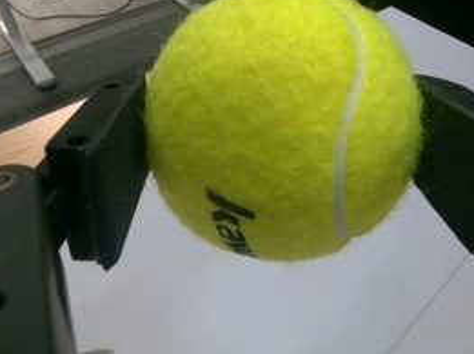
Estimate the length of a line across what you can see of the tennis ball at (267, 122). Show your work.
Physical span: about 6.6 cm
Endpoints: (146, 122), (420, 122)
Span in pixels = 420 - 146 = 274 px
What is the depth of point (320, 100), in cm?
7.9
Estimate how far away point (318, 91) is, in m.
0.079
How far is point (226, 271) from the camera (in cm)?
30.7
